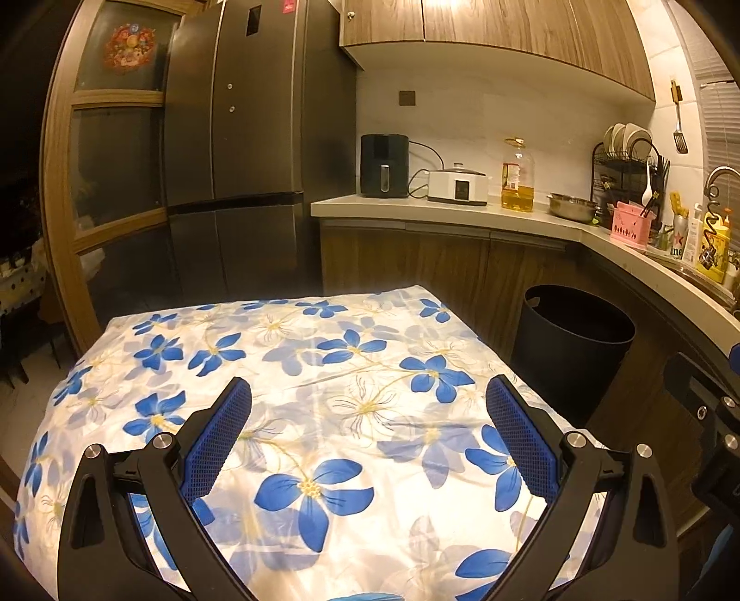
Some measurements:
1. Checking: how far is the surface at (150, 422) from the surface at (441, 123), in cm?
157.3 centimetres
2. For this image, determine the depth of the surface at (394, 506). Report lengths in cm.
20.2 centimetres
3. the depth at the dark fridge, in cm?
83.0 centimetres
